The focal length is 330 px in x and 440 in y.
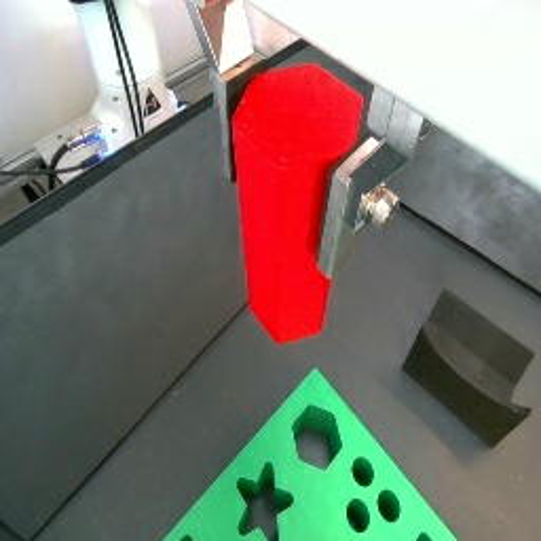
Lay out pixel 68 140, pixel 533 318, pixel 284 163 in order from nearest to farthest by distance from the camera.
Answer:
pixel 284 163 → pixel 533 318 → pixel 68 140

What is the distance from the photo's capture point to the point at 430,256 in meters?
0.546

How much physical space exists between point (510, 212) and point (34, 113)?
915 millimetres

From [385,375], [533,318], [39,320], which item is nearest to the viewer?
[39,320]

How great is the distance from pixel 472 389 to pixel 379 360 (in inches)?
4.40

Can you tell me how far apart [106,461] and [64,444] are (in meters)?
0.050

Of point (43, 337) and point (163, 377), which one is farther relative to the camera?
point (163, 377)

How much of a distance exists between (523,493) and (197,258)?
1.437ft

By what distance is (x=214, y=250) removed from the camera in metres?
0.465

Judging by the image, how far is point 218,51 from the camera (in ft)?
0.424

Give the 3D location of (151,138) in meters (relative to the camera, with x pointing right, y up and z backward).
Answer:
(-0.144, 0.128, -0.419)

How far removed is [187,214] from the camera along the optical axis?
444 mm

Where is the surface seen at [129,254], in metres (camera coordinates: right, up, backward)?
(-0.164, 0.017, -0.403)

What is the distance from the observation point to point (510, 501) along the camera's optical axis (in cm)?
36.4

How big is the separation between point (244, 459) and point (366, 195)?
0.289m

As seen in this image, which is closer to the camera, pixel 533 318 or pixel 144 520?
pixel 144 520

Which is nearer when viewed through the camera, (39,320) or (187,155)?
(39,320)

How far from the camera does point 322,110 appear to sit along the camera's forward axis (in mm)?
127

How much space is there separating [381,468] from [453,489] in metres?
0.106

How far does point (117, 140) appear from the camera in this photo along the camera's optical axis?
0.596m

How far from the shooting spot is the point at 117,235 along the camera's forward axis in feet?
1.297

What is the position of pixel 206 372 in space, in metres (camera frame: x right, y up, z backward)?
(-0.078, -0.101, -0.444)

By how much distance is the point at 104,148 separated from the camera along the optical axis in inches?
24.89
